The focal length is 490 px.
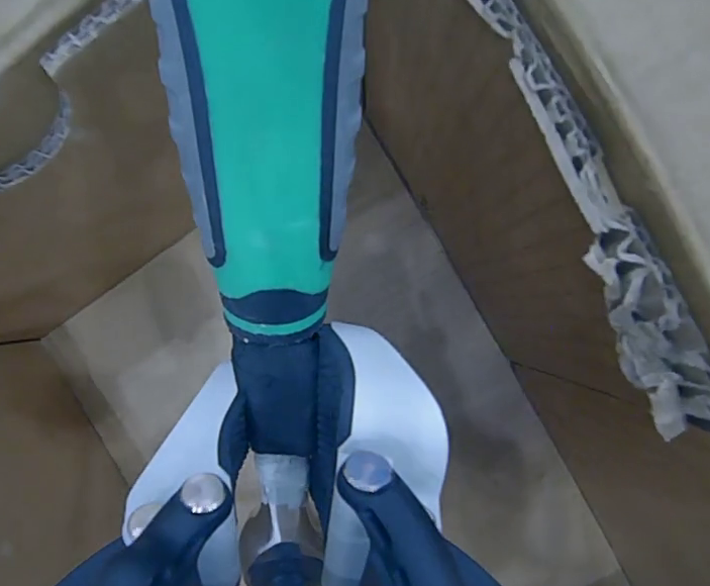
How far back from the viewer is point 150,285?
25.3 cm

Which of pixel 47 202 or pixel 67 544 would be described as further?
pixel 67 544

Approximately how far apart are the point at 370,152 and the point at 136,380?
172 millimetres

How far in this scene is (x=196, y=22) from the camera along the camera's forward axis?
6.2 centimetres

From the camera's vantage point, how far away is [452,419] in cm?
24.6

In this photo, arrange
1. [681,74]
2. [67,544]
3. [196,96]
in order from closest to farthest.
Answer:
[196,96], [681,74], [67,544]

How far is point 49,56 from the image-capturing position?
4.02 inches

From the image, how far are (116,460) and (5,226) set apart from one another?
6.55 inches

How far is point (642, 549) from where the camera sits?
19.9 cm

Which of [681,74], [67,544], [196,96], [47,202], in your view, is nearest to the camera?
[196,96]

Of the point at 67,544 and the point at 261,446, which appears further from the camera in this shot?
the point at 67,544

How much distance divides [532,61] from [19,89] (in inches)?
4.23

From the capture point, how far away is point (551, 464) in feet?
0.80

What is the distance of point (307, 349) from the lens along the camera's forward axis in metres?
0.10

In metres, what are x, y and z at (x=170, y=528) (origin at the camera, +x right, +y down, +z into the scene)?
(-0.030, 0.039, 0.073)

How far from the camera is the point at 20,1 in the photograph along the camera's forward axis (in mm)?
95

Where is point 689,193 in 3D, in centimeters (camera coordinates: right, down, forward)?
(5.7, -1.7, 8.9)

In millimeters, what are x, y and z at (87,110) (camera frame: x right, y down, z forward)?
(-69, -46, 121)

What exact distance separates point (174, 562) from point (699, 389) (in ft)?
0.33

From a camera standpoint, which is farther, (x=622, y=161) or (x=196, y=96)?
(x=622, y=161)

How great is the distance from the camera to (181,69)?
67 millimetres

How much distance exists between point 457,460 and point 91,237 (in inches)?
7.79

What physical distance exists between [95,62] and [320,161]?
0.07 metres
